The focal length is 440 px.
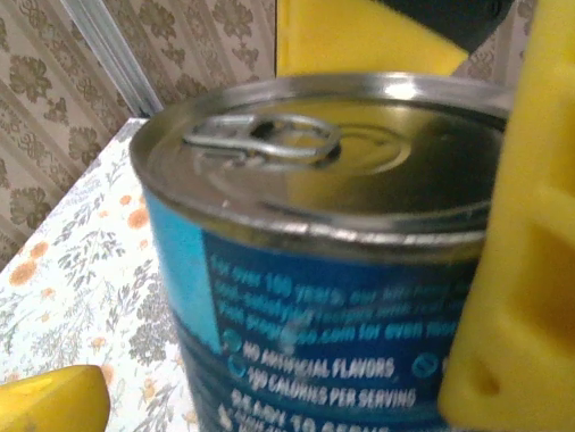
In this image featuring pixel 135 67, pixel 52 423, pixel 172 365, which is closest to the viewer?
pixel 52 423

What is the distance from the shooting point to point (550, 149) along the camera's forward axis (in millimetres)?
41

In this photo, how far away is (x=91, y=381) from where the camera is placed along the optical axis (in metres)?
0.092

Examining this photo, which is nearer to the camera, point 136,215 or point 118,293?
point 118,293

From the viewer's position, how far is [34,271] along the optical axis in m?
0.656

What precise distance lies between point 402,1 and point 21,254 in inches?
28.82

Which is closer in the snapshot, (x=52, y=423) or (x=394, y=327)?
(x=394, y=327)

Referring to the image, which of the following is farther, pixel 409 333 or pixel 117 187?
pixel 117 187

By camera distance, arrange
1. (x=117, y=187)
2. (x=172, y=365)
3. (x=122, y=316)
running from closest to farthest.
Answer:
(x=172, y=365) < (x=122, y=316) < (x=117, y=187)

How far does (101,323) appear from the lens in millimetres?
565

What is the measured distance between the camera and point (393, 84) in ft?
0.333

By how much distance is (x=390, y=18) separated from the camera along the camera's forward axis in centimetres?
10.1

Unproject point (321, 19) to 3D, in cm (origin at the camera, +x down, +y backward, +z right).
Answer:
(-4.5, -10.2, 0.8)

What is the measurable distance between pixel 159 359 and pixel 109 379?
61 millimetres

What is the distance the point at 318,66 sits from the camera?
0.354 feet

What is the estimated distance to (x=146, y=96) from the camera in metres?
0.860

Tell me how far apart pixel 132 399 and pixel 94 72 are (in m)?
0.565

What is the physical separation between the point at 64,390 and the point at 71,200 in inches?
28.54

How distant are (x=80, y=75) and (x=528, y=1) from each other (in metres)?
0.682

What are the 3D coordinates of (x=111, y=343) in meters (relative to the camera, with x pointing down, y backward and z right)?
(0.153, -0.542, -0.210)

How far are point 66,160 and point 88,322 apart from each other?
0.321m

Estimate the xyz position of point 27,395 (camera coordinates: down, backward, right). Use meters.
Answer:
(0.032, -0.081, -0.046)

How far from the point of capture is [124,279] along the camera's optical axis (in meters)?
0.603
